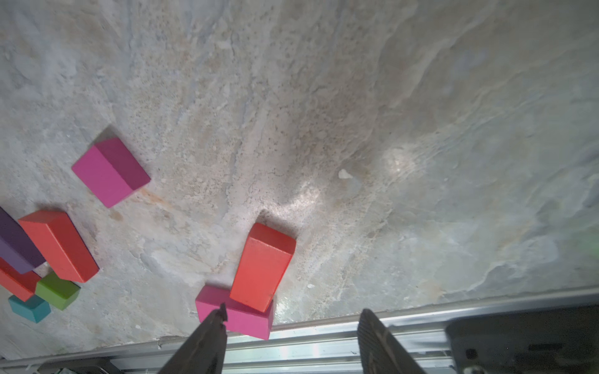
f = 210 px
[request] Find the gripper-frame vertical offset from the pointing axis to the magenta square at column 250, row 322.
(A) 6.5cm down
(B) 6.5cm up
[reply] (A)
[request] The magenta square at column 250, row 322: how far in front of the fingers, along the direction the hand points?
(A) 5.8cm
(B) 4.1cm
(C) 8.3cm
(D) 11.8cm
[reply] (B)
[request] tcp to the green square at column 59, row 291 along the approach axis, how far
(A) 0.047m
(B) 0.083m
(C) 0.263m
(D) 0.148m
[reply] (B)
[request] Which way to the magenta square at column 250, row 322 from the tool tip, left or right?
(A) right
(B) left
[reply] (B)
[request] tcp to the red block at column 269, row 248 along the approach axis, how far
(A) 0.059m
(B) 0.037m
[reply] (B)
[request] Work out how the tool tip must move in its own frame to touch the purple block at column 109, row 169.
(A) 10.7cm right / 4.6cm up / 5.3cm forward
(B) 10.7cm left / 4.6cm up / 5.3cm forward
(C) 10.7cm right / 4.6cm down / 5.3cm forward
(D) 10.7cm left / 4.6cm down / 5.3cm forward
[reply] (B)
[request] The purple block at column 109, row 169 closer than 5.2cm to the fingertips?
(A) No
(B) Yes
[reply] (A)
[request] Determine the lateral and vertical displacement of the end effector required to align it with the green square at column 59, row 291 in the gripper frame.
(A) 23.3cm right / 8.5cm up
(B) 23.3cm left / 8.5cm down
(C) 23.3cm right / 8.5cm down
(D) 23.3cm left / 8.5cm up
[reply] (B)
